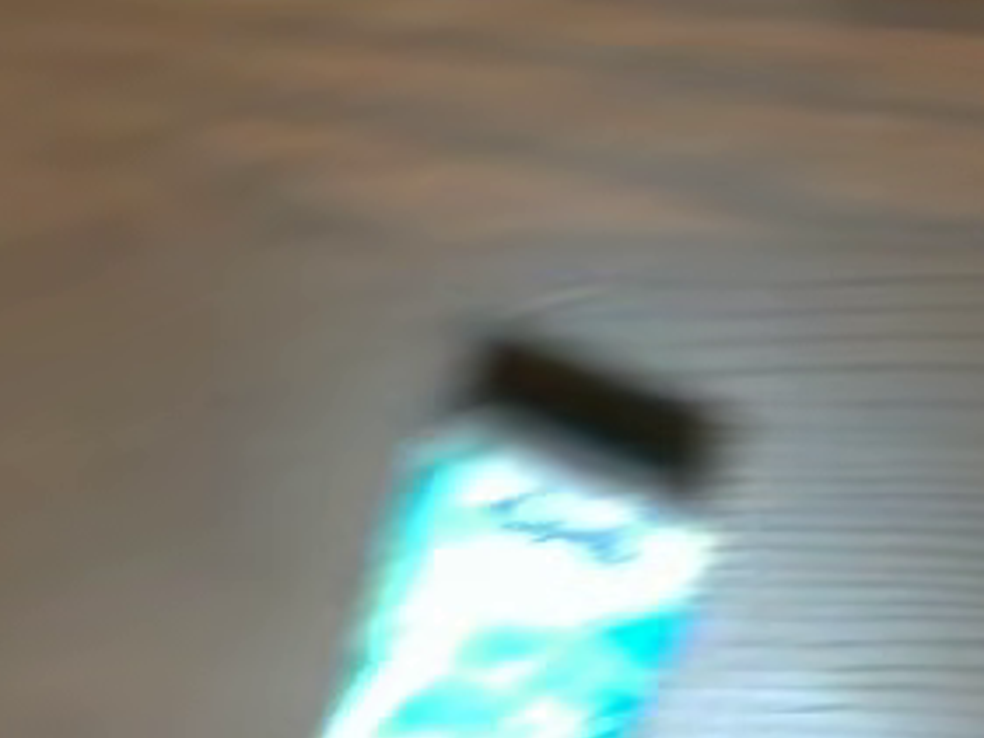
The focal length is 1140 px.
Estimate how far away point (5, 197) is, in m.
0.218
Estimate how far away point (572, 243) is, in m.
0.207
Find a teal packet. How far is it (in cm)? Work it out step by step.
Location: (544, 543)
Edge pixels: (379, 546), (681, 647)
Span in the image = sqrt((681 - 379)^2 + (647 - 546)^2) = 318 px
True span ≈ 6.4 cm
Distance from the camera = focal length * true span / span in the image = 1140 * 6.4 / 318 = 22.9 cm
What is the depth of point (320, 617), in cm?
24.2
